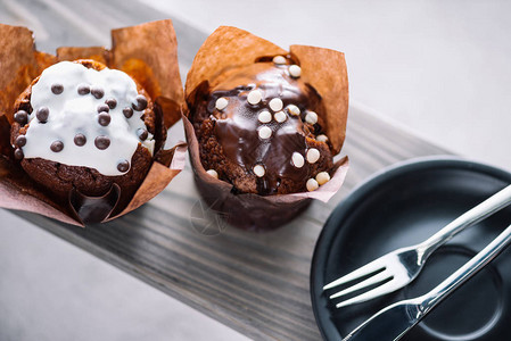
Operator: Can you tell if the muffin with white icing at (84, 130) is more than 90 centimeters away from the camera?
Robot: no
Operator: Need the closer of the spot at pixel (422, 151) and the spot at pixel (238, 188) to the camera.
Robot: the spot at pixel (238, 188)
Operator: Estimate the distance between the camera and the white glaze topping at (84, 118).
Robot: 37.2 centimeters
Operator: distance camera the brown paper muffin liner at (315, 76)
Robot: 40.4 centimeters
